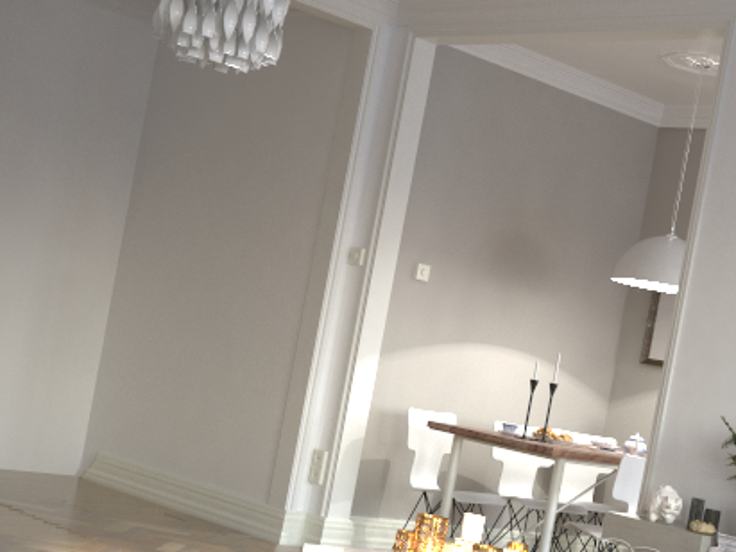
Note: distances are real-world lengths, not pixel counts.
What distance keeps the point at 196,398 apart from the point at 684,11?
11.5 ft

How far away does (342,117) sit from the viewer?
26.7ft

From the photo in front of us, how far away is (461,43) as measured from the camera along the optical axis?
26.2 feet

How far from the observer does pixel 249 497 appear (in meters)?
8.22

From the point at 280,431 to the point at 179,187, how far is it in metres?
1.77

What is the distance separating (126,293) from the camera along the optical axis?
30.9 feet

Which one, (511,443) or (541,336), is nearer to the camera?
(511,443)

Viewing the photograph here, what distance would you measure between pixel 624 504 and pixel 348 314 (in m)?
2.28

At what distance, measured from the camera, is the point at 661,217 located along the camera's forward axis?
30.8 feet

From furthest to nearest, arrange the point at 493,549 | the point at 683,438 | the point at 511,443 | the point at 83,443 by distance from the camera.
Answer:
the point at 83,443
the point at 511,443
the point at 683,438
the point at 493,549

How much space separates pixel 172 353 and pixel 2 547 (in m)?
2.66

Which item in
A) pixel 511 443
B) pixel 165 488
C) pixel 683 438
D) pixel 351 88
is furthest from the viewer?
pixel 165 488

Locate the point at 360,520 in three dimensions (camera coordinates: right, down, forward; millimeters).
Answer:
(-37, 1273, 8254)

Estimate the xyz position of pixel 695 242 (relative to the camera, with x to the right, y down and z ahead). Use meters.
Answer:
(1.35, -0.14, 6.45)

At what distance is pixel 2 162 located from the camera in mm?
9053

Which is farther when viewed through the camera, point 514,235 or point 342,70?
point 514,235

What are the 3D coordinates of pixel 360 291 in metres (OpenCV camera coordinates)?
(-0.03, 0.08, 8.02)

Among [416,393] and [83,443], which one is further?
[83,443]

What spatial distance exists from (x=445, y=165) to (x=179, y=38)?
4138 mm

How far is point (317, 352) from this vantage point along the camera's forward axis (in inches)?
316

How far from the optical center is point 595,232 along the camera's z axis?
9245mm

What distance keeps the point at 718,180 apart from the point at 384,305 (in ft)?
7.19

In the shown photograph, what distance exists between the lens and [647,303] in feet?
30.7
